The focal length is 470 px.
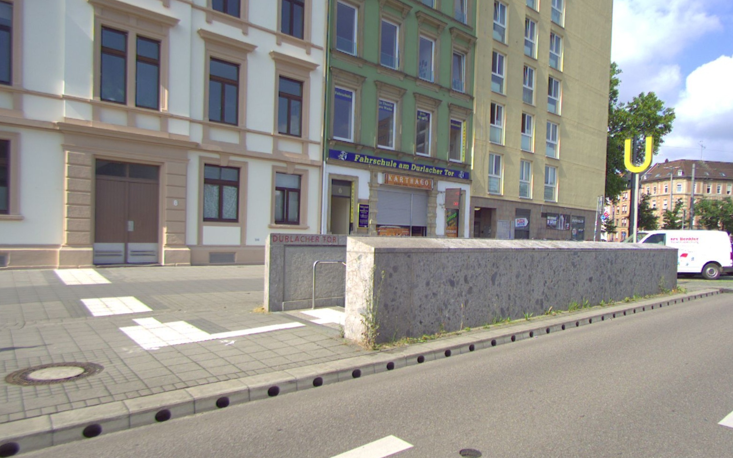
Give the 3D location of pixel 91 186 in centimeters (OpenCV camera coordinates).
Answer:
(-804, -118, 1407)

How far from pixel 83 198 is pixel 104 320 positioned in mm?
8011

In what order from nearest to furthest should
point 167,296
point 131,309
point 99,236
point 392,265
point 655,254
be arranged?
1. point 392,265
2. point 131,309
3. point 167,296
4. point 655,254
5. point 99,236

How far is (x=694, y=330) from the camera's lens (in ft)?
25.4

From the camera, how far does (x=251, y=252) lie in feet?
25.5

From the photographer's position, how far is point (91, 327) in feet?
22.4

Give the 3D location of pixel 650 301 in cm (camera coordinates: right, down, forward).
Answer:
(653, 160, 1046)

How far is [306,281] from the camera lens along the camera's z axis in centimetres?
843

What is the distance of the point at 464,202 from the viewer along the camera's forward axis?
24.2 metres

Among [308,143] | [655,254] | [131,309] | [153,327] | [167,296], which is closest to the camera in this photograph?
[153,327]

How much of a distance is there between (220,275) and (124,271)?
8.52 feet

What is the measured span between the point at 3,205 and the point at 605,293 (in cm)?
1519

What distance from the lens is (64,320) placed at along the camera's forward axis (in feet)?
24.4

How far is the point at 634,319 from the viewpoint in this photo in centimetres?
881

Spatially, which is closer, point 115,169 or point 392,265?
point 392,265

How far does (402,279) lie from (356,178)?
1383cm

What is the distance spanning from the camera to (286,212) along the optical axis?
18.2 metres

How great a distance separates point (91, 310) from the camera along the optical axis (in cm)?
813

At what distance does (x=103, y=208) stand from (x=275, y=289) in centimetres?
895

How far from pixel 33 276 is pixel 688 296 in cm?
1649

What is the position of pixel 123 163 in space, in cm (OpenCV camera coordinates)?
(-736, -191, 1454)

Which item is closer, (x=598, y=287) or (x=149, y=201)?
(x=598, y=287)

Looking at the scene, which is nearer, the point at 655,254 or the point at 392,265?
the point at 392,265
